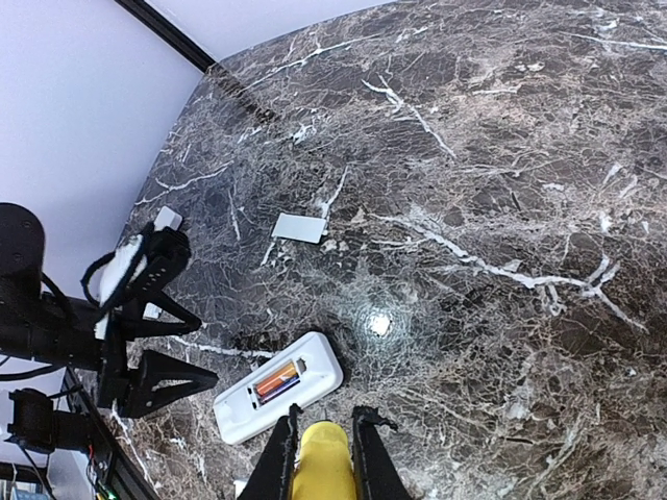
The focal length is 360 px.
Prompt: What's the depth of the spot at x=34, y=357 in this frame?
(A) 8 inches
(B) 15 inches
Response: (A) 8 inches

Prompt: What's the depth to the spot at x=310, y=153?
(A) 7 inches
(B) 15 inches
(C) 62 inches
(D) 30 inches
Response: (B) 15 inches

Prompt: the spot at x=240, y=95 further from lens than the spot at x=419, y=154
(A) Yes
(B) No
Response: (A) Yes

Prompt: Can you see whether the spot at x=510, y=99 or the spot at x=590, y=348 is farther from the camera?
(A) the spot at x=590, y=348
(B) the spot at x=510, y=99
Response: (B) the spot at x=510, y=99

